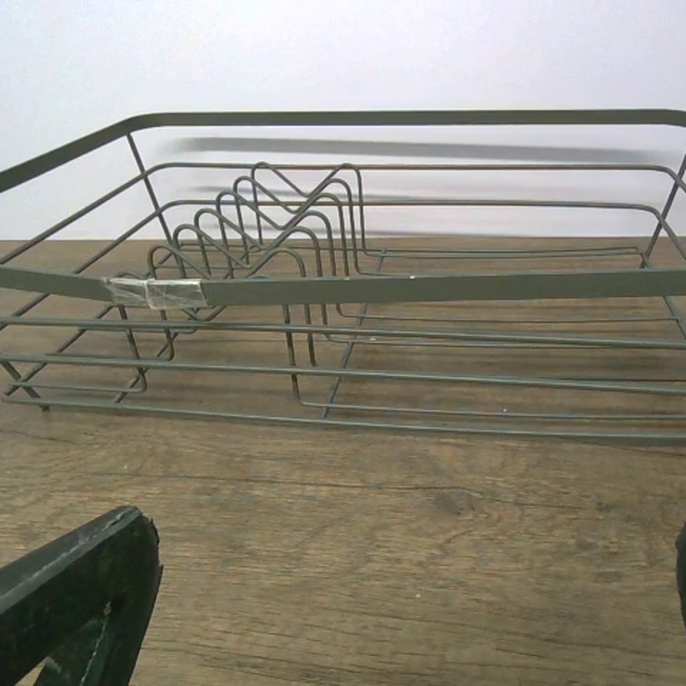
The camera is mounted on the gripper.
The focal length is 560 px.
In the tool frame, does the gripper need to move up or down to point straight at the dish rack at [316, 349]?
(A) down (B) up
A
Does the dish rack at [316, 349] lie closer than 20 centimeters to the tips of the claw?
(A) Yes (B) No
B
